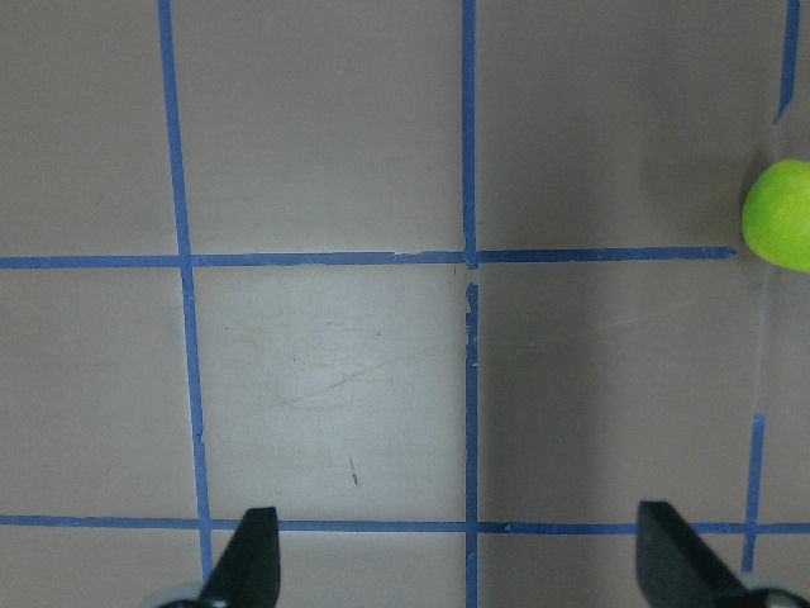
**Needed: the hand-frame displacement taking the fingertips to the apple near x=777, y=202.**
246 millimeters right, 102 millimeters up, 268 millimeters forward

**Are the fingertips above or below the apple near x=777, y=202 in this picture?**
below

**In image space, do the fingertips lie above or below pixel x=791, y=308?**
below

